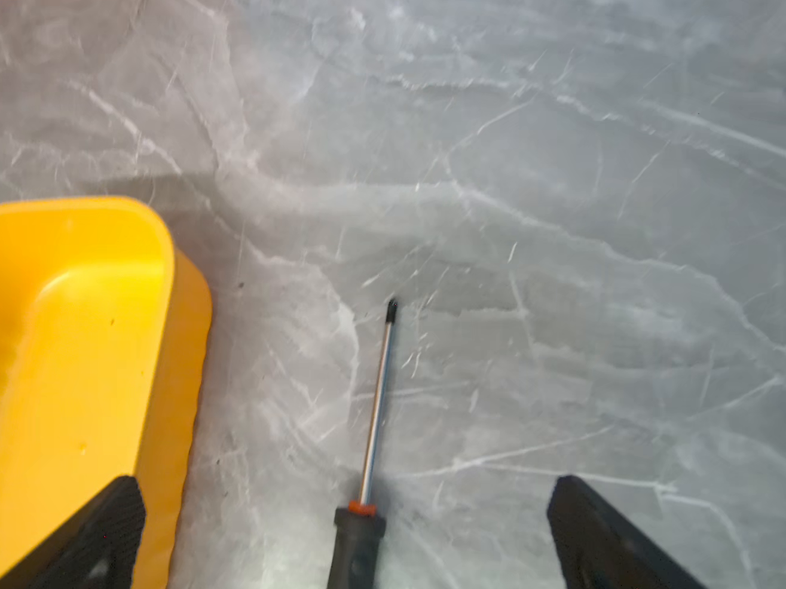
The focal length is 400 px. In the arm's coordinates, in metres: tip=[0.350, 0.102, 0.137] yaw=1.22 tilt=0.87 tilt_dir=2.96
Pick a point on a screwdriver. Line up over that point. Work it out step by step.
Screwdriver: at (355, 530)
Spot straight below the gripper: (398, 468)
Offset right in the image ≈ -0.019 m
Offset up in the image ≈ -0.024 m
Image right, in the arm's axes = (cos(yaw), sin(yaw)) = (cos(1.22), sin(1.22)) = (0.344, 0.939)
Image up, in the arm's axes = (-sin(yaw), cos(yaw)) = (-0.939, 0.344)
Move = offset right * image right + offset up * image up = -0.019 * (0.344, 0.939) + (-0.024) * (-0.939, 0.344) = (0.016, -0.026) m
New position = tip + move = (0.350, 0.102) + (0.016, -0.026) = (0.366, 0.076) m
Distance to move = sqrt(0.016^2 + (-0.026)^2) = 0.031 m
Lined up before moving (within 0.02 m)? 0.031 >= 0.02, so no
